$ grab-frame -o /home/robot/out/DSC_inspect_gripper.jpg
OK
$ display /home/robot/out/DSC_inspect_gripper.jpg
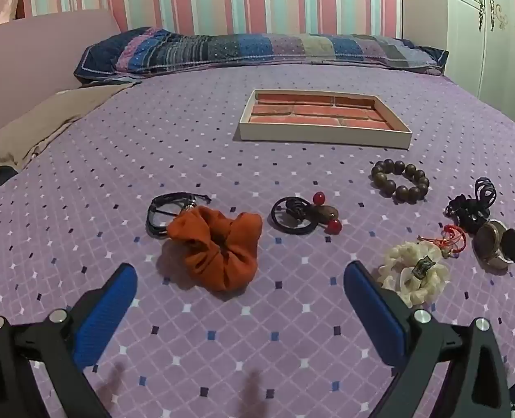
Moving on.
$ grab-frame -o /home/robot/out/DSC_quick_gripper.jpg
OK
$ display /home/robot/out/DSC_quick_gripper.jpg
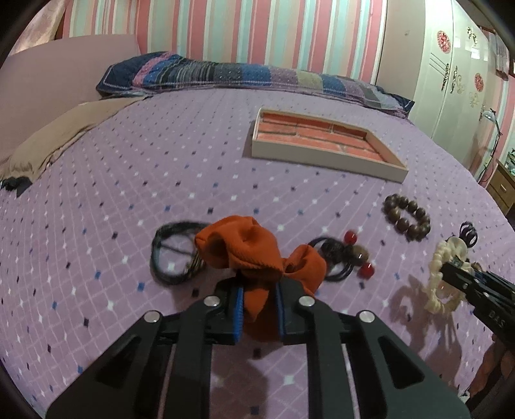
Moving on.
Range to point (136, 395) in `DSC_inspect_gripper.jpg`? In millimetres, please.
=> 147 mm
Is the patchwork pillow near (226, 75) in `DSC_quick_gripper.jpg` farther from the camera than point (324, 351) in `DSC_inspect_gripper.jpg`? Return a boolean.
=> true
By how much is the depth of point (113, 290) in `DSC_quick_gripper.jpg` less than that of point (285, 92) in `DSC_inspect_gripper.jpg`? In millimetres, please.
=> 463 mm
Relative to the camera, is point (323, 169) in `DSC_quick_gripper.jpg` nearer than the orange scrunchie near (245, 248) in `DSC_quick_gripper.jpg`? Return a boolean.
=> false
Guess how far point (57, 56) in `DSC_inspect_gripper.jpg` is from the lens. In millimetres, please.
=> 825 mm
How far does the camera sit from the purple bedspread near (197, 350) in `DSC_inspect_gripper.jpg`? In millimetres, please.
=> 183 mm
